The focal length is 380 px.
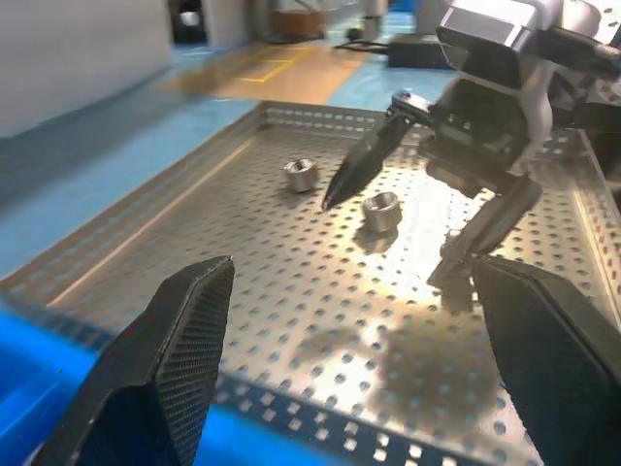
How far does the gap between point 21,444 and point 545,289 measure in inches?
9.15

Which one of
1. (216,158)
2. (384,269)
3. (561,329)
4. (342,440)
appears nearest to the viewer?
(561,329)

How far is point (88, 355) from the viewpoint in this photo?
0.598 ft

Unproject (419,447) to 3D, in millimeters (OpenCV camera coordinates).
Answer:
(51, 101, 180)

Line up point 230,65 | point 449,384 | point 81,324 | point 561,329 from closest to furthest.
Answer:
point 561,329 → point 449,384 → point 81,324 → point 230,65

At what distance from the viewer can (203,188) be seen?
0.42 metres

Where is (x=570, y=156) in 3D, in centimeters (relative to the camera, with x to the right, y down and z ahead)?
(29.1, -8.9, 42.3)

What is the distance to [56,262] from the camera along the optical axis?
0.29m

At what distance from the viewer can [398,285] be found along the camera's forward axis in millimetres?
289

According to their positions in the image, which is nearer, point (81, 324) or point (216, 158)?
point (81, 324)

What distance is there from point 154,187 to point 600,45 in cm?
35.4

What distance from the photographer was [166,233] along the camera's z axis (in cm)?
36.1

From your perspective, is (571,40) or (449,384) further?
(449,384)

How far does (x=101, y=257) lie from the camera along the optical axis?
1.074ft

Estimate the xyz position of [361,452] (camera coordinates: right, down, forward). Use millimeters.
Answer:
(24, 107, 185)

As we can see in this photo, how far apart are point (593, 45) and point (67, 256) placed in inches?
14.09

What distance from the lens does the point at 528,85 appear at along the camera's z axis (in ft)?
0.57

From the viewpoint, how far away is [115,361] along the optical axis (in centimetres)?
6.2

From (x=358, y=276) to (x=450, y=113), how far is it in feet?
0.47

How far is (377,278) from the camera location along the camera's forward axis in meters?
0.30

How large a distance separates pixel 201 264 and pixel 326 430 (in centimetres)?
14.1

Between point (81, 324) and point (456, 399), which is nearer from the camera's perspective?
point (456, 399)

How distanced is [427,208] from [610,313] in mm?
166
